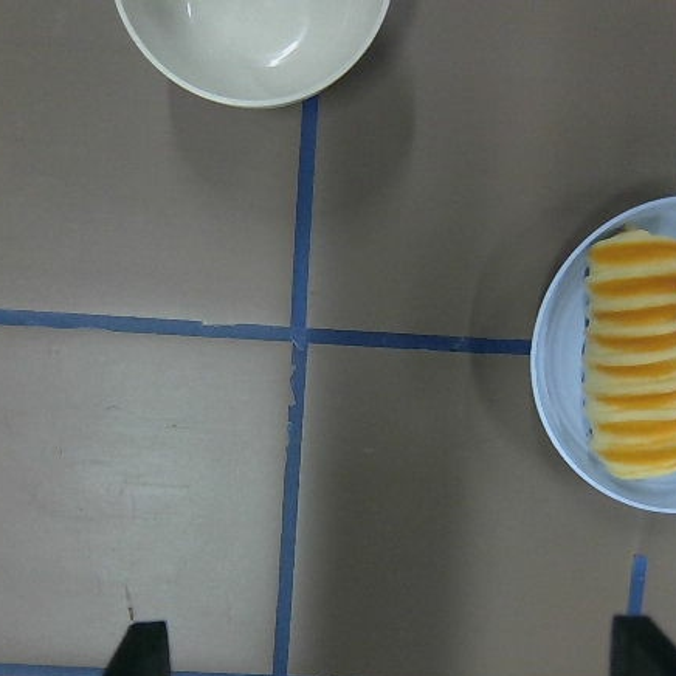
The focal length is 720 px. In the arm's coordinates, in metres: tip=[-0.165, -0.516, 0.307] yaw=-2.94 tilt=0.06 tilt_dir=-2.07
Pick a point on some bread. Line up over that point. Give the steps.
Bread: at (641, 380)
Where the gripper would land: (335, 428)
Gap right in the picture ≈ 0.184 m
Gap up in the picture ≈ 0.031 m
Picture right, in the arm's axes = (cos(yaw), sin(yaw)) = (cos(-2.94), sin(-2.94)) = (-0.980, -0.200)
Picture up, in the arm's axes = (-sin(yaw), cos(yaw)) = (0.200, -0.980)
Move = gap right × picture right + gap up × picture up = 0.184 × (-0.980, -0.200) + 0.031 × (0.200, -0.980) = (-0.174, -0.067) m
New position = tip + move = (-0.165, -0.516) + (-0.174, -0.067) = (-0.339, -0.583) m
Distance to move = √((-0.174)² + (-0.067)²) = 0.186 m
Lined up already (within 0.02 m)? 0.186 ≥ 0.02, so no
